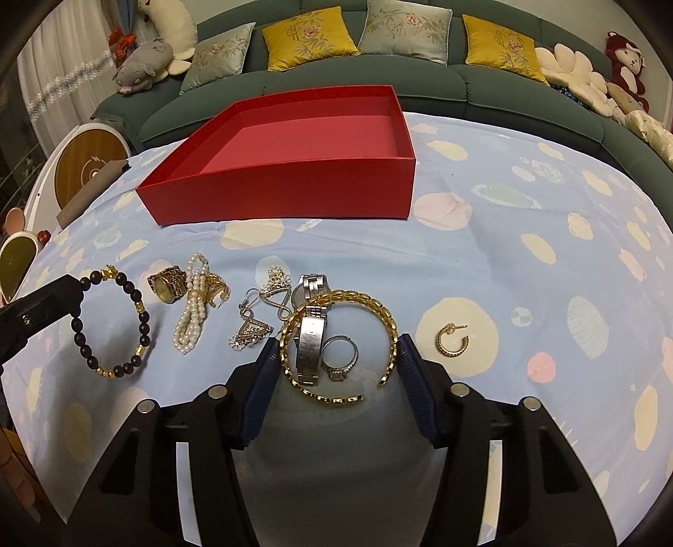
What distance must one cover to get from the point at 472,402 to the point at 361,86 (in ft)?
1.226

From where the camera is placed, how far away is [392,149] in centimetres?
25.0

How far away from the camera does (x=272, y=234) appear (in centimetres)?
18.6

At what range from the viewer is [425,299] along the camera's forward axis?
14.1 cm

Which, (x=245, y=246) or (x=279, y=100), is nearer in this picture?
(x=245, y=246)

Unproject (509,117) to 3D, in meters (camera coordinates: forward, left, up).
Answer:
(0.616, -0.588, 0.529)

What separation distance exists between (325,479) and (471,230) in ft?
0.589

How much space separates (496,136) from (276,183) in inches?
12.06

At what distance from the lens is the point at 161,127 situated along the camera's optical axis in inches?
32.22

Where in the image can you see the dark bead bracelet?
(114, 324)

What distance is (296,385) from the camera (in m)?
0.115

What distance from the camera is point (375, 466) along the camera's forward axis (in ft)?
0.300

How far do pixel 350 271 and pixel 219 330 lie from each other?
0.088 metres

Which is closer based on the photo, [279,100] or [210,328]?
[210,328]

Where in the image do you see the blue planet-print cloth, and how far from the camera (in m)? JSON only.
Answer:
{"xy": [526, 274], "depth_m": 0.141}

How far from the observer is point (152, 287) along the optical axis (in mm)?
157

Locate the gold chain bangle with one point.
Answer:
[341,341]

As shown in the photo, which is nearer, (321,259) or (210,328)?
(210,328)

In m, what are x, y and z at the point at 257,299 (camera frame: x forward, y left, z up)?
(0.153, 0.049, -0.016)

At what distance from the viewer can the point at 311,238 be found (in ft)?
0.588
